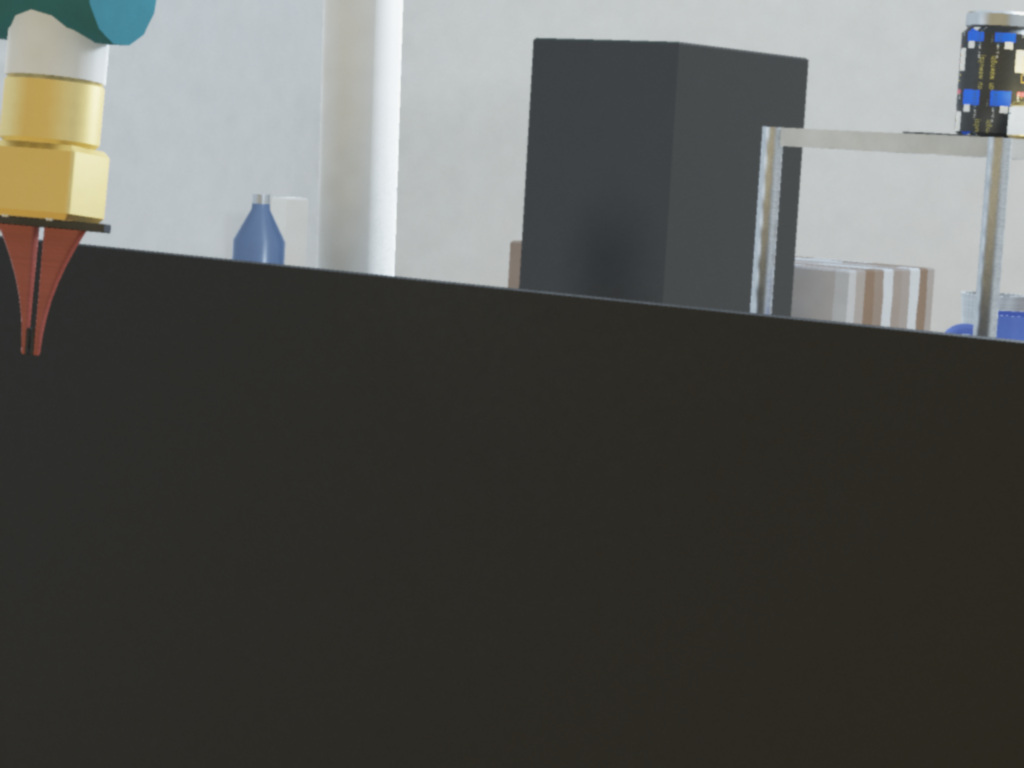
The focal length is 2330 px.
From the camera's point of view, is the jar @ (x=989, y=72) or the surface at (x=45, y=195) farther away?
the jar @ (x=989, y=72)
How far does the surface at (x=452, y=697) lie from the point of view of this shot? Round it.
6 ft
is the camera less than 10 ft away from the surface at (x=900, y=151)
yes
Guess how far the surface at (x=1, y=53) is from the lens. Round it.
16 ft
